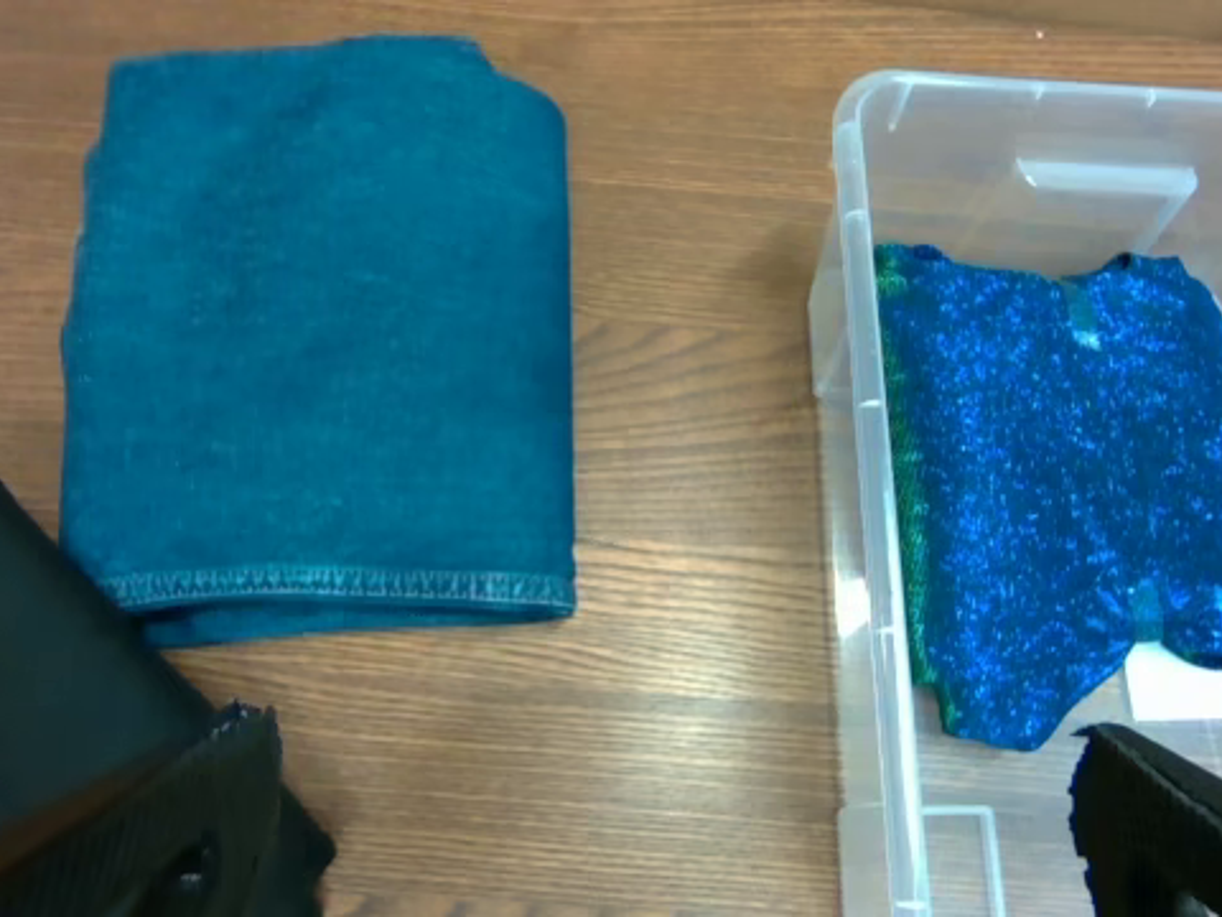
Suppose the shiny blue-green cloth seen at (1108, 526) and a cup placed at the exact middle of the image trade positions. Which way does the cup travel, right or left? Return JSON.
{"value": "right"}
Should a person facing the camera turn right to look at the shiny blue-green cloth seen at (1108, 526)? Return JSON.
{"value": "no"}
